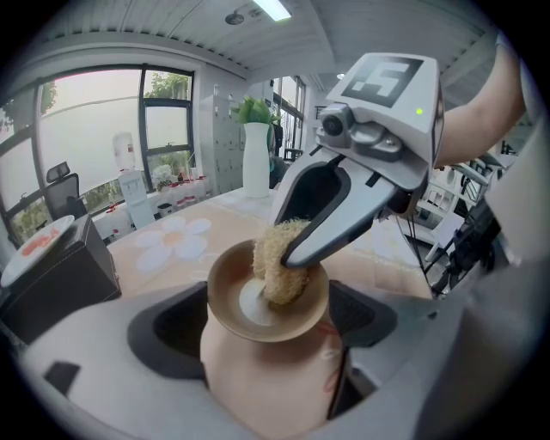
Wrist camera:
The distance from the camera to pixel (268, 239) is 5 in.
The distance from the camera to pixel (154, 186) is 68 in.
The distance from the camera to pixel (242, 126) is 83 in.
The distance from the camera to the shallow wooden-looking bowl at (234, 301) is 5 in.
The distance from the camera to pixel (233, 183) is 94 in.
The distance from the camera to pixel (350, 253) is 8 in.
